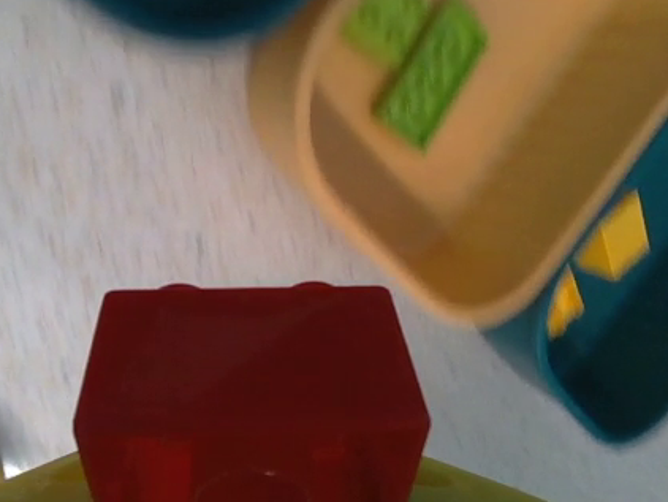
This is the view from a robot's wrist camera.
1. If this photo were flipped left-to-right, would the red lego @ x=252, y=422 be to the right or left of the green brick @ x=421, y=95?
right
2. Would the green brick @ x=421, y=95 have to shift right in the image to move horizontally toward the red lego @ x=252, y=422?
no
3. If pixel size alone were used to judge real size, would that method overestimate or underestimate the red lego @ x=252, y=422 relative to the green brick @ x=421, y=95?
overestimate
